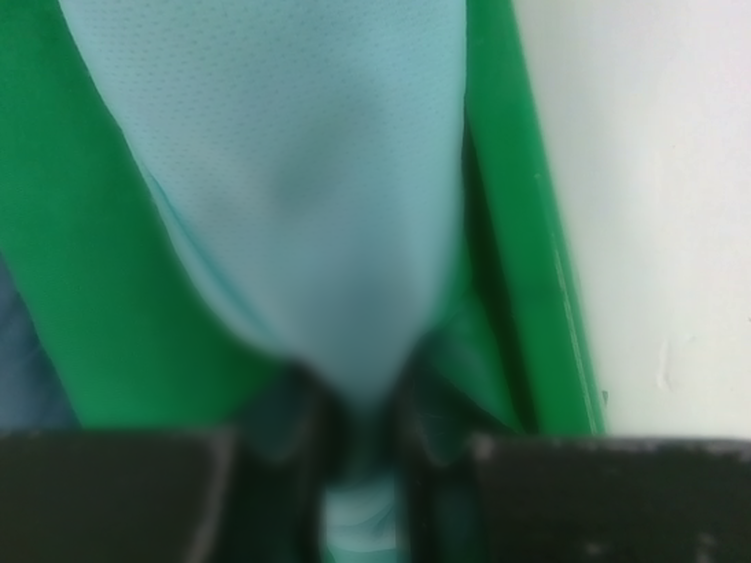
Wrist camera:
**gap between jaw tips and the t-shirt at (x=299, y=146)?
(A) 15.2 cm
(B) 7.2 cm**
(B) 7.2 cm

